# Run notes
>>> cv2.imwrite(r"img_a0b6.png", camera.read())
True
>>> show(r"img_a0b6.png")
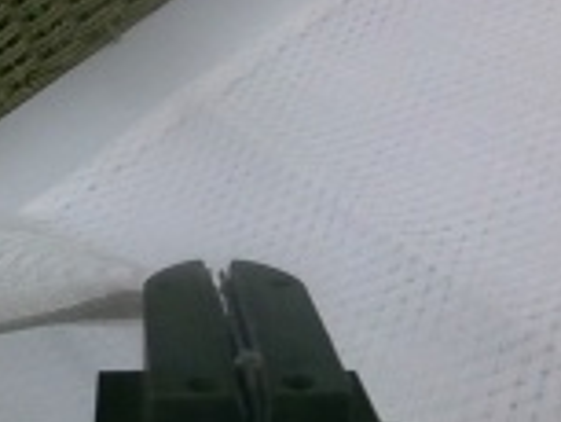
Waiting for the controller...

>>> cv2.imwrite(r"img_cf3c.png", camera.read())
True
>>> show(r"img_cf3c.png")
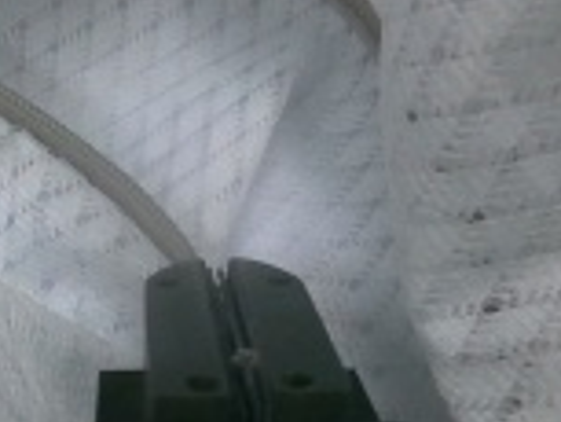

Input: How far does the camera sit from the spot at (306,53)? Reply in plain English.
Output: Seen from the camera, the spot at (306,53) lies at a depth of 4.5 inches.
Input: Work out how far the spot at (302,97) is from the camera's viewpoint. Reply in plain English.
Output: The spot at (302,97) is at a depth of 4.6 inches.
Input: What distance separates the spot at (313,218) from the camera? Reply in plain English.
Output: The camera's distance to the spot at (313,218) comes out to 4.8 inches.
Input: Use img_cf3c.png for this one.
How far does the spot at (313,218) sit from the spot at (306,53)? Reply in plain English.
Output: The Euclidean distance from the spot at (306,53) to the spot at (313,218) measures 0.9 inches.
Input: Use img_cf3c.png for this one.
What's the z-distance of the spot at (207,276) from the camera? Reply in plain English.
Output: Measured from the camera, the spot at (207,276) is 4.0 inches away.
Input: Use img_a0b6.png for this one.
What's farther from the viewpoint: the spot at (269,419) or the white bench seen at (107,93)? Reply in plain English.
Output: Depth comparison of the spot at (269,419) and the white bench seen at (107,93): the farther is the white bench seen at (107,93).
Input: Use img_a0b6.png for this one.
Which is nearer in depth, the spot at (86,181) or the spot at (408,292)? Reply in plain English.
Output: When the spot at (86,181) and the spot at (408,292) are compared by distance to the camera, the closer is the spot at (408,292).
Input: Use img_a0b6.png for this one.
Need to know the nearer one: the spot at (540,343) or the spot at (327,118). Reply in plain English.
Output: Between the spot at (540,343) and the spot at (327,118), the one closer to the camera is the spot at (540,343).
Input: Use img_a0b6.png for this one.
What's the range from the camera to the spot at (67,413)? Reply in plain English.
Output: The camera is separated from the spot at (67,413) by 9.8 inches.
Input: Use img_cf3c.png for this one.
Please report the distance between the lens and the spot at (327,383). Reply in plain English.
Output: The spot at (327,383) has a depth from the camera of 3.1 inches.
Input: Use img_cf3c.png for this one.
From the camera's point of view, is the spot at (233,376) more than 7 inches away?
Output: no
